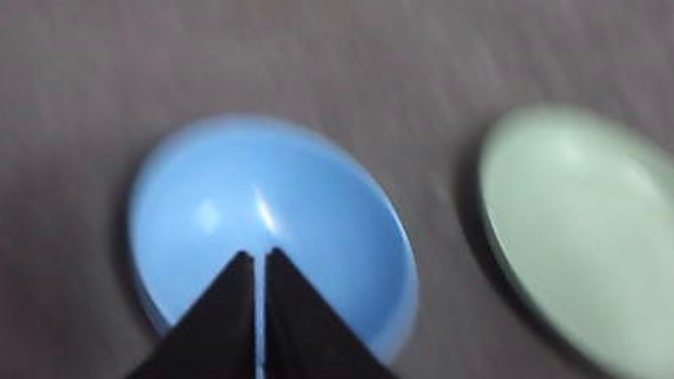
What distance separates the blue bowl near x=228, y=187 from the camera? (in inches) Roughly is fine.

15 inches

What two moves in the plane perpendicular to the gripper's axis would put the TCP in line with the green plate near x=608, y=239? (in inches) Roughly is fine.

9 inches right, then 7 inches down

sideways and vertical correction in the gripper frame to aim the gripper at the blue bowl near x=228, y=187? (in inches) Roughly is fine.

1 inch left, then 4 inches down

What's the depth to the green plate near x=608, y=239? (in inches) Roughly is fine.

19 inches

